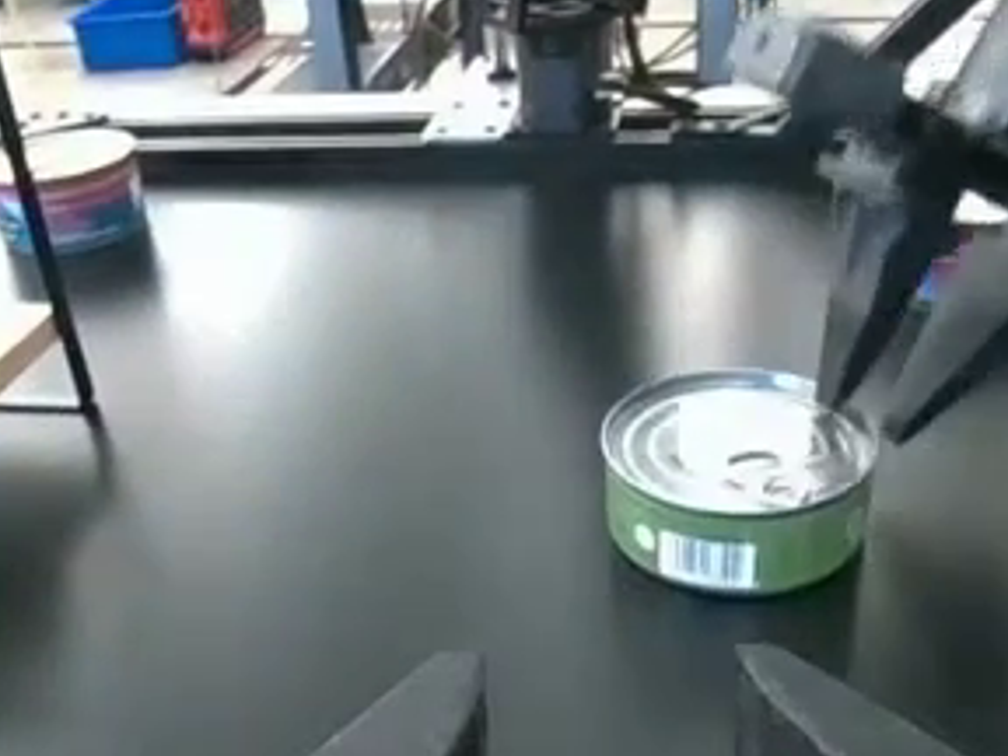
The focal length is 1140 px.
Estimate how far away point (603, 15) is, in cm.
64.8
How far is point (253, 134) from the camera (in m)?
0.78
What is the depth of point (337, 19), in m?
1.78
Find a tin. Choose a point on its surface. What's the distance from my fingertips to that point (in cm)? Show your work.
Where the fingertips would meet: at (623, 708), depth ≈ 11.0 cm
Tin: at (740, 481), depth ≈ 35.3 cm
Ahead = object depth - fingertip depth = 35.3 - 11.0 = 24.3 cm
Right of the fingertips ≈ 5.9 cm
Down from the fingertips ≈ -2.8 cm
Total distance = √(ahead² + right² + down²) = √(24.3² + 5.9² + (-2.8)²) = 25.2 cm
